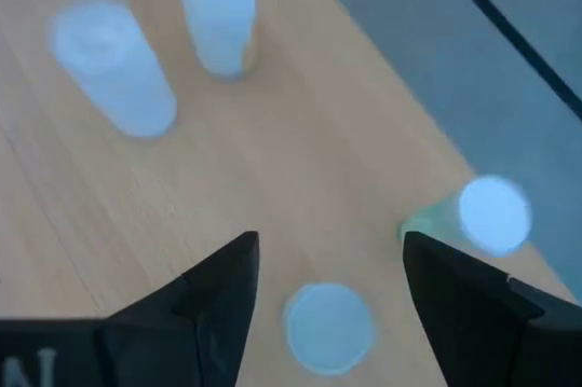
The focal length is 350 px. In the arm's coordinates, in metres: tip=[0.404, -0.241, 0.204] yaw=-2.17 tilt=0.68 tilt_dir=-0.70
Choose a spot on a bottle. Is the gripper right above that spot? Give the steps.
Bottle: pixel (328, 325)
Going straight down, the gripper lands at: (309, 268)
Gap right in the picture ≈ -0.001 m
Gap up in the picture ≈ -0.022 m
Picture right, in the arm's axes = (cos(yaw), sin(yaw)) = (cos(-2.17), sin(-2.17)) = (-0.564, -0.826)
Picture up, in the arm's axes = (-sin(yaw), cos(yaw)) = (0.826, -0.564)
Move = gap right * picture right + gap up * picture up = -0.001 * (-0.564, -0.826) + (-0.022) * (0.826, -0.564) = (-0.018, 0.013) m
Goal = tip + move = (0.404, -0.241) + (-0.018, 0.013) = (0.386, -0.228) m
Length of the move = sqrt((-0.018)^2 + 0.013^2) = 0.022 m
Lined up (within 0.02 m)? 0.022 >= 0.02, so no
